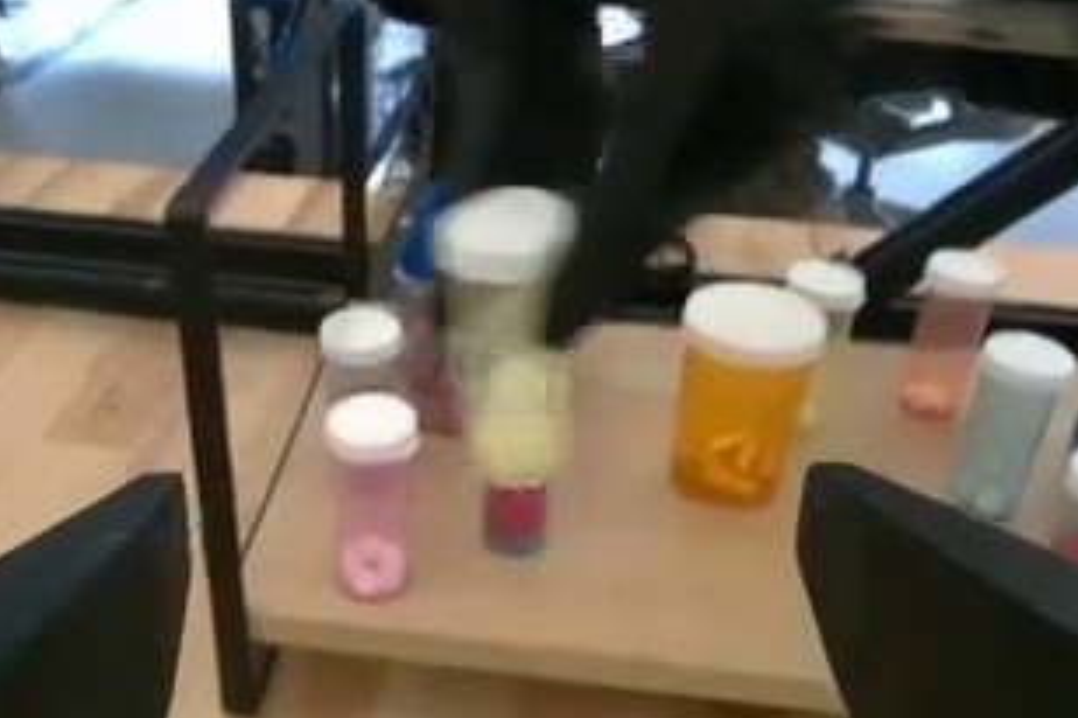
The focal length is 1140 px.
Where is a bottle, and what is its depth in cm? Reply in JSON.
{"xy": [964, 278], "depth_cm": 40.8}
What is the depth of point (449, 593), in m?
0.353
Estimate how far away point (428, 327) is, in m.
0.400
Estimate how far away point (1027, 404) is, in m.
0.361
